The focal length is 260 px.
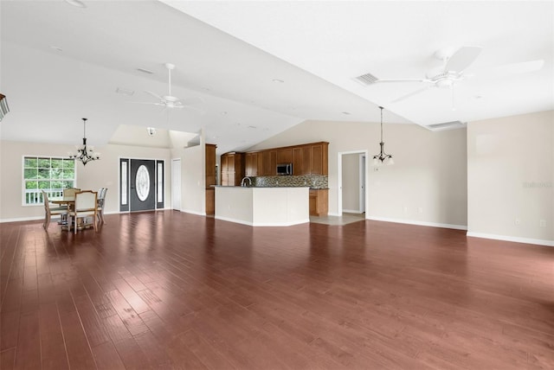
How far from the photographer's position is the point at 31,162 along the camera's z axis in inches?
315

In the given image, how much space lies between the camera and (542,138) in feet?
15.2

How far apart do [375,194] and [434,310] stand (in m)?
5.58

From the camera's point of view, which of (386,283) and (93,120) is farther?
(93,120)

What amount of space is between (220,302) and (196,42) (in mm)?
2950

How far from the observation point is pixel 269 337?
1.97m

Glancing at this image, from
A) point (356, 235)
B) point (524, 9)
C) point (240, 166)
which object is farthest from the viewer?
point (240, 166)

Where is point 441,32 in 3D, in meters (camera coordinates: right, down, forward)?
(1.33, -1.24, 2.12)

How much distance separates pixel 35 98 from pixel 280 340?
6965 mm

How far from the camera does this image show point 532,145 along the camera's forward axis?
4.73 meters

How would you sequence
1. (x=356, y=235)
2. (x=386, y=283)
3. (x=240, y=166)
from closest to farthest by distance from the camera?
(x=386, y=283), (x=356, y=235), (x=240, y=166)

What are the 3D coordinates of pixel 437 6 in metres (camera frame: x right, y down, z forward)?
(1.11, -1.23, 1.80)

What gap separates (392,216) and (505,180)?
2764 mm

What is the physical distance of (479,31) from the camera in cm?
208

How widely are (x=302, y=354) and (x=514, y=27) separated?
2.89m

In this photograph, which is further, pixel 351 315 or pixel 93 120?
pixel 93 120

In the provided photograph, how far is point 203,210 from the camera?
28.9ft

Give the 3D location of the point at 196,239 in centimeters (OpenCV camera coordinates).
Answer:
(-162, 110, 523)

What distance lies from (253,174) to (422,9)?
9.25 meters

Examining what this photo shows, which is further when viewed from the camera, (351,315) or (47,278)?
(47,278)

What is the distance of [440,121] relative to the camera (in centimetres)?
547

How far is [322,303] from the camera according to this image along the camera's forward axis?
8.23ft

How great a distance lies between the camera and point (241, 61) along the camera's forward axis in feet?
12.0
